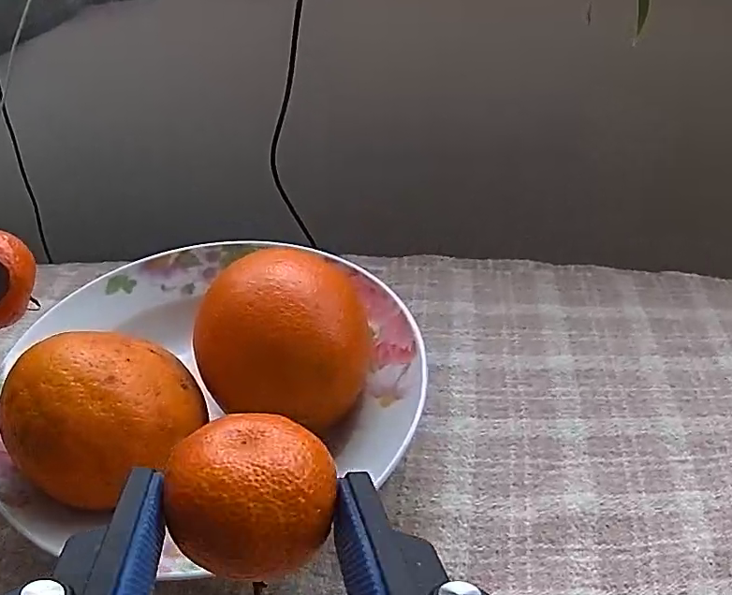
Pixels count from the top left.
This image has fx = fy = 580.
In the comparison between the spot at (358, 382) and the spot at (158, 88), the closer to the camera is the spot at (358, 382).
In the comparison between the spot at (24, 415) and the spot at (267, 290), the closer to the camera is the spot at (24, 415).
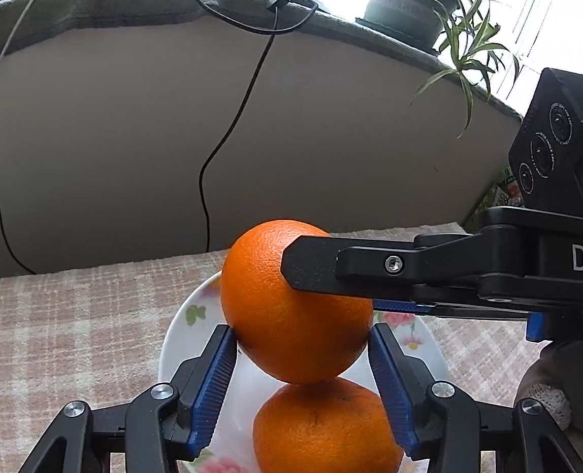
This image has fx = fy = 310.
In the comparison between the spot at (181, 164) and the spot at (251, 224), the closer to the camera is the spot at (181, 164).
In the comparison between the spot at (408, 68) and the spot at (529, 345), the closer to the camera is the spot at (529, 345).
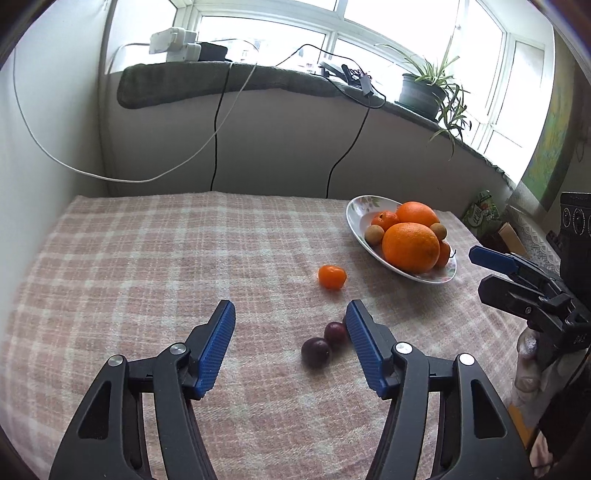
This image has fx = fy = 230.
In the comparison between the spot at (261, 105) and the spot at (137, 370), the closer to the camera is the spot at (137, 370).
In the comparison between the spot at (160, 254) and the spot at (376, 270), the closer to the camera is the spot at (160, 254).
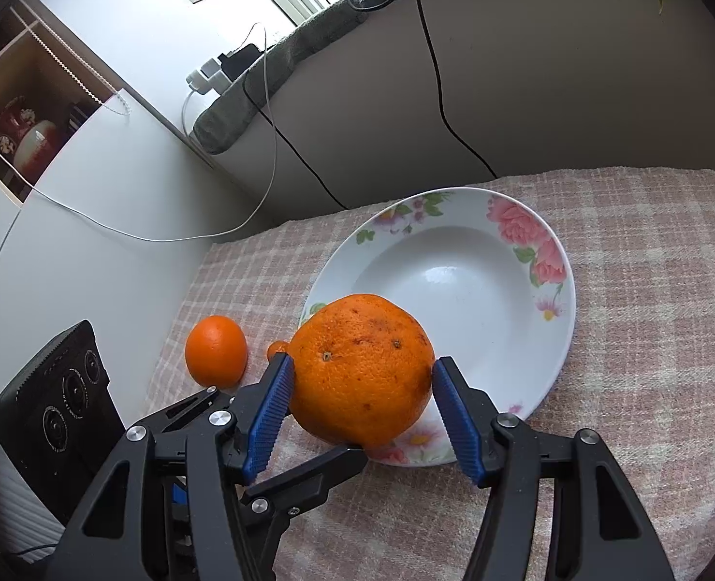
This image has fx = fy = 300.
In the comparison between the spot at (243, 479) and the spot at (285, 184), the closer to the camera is the spot at (243, 479).
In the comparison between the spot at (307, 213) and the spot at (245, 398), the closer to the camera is the spot at (245, 398).
